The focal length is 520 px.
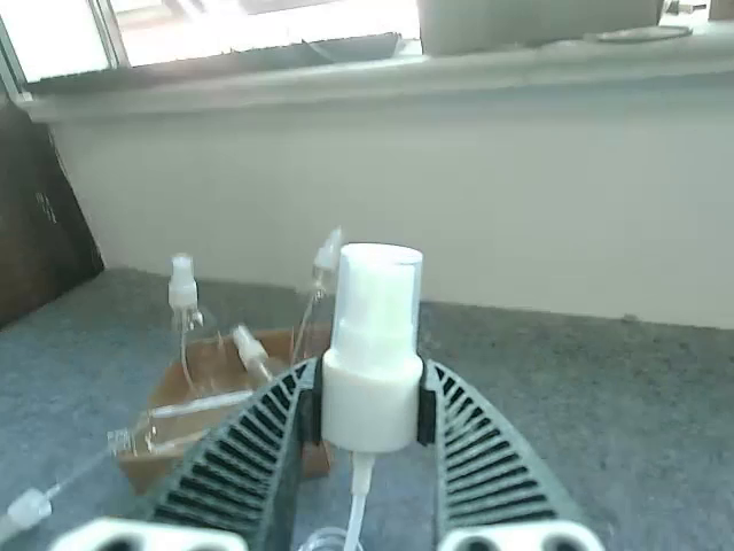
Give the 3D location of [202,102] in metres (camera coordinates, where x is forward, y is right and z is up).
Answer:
(0.536, -0.183, 0.179)

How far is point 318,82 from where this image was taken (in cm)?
47.2

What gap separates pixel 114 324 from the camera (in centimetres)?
63.5

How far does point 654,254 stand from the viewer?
462mm

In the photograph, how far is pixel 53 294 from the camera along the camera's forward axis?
0.711 meters

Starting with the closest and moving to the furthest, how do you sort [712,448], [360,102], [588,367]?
[712,448], [588,367], [360,102]

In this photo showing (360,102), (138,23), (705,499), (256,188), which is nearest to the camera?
(705,499)

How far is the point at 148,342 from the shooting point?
0.589 metres

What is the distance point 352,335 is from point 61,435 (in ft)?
1.542

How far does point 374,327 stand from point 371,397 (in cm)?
1.6

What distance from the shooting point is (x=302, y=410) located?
0.373 ft

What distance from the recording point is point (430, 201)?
0.518 metres

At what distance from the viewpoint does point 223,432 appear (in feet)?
0.321

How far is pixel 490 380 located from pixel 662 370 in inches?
5.60

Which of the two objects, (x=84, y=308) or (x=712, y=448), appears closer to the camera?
(x=712, y=448)

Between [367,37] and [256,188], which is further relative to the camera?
[256,188]

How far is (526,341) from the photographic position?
495mm

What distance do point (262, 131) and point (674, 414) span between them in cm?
46.3

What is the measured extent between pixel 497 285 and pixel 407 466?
0.225 metres

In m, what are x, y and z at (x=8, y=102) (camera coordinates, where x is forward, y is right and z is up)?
(0.634, -0.457, 0.213)

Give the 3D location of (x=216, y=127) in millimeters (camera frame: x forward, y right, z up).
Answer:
(571, -180, 163)

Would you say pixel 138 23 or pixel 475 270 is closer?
pixel 475 270

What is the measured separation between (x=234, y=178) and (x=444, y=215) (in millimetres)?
251
